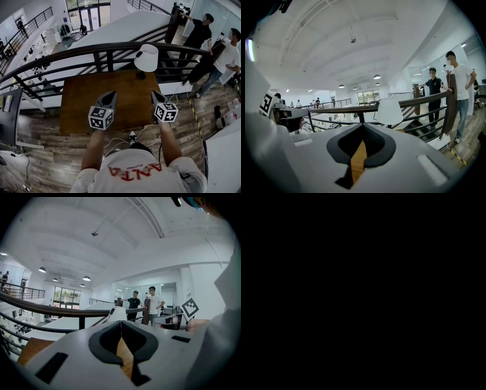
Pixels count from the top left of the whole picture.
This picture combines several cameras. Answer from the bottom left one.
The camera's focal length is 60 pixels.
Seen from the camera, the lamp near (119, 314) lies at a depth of 0.485 metres.
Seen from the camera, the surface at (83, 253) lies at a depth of 2.442 metres.
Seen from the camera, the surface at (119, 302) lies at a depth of 2.598 metres.
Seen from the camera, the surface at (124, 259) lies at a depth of 2.490 metres.
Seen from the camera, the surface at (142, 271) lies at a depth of 1.760 metres.
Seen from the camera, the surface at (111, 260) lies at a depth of 3.160 metres.
